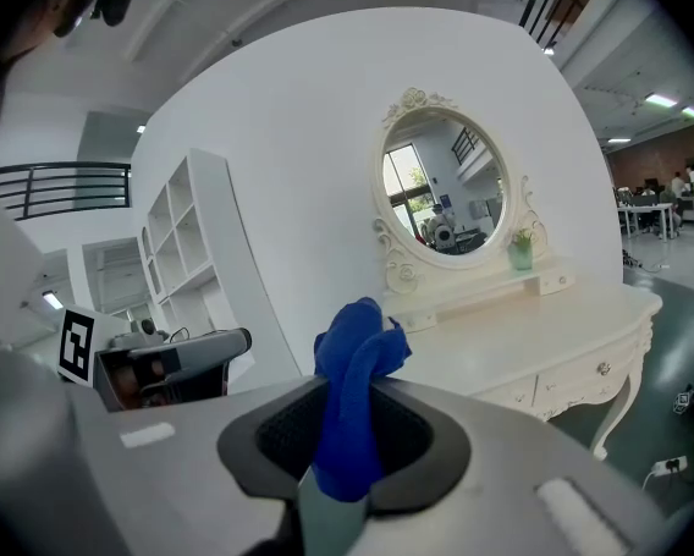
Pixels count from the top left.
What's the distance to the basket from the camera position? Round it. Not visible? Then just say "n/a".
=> n/a
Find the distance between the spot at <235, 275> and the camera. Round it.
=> about 32 inches
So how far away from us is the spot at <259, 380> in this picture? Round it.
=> about 30 inches
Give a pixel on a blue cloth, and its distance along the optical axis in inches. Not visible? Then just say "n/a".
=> <354, 386>, 3 inches
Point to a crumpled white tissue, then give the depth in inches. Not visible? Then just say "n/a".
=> n/a
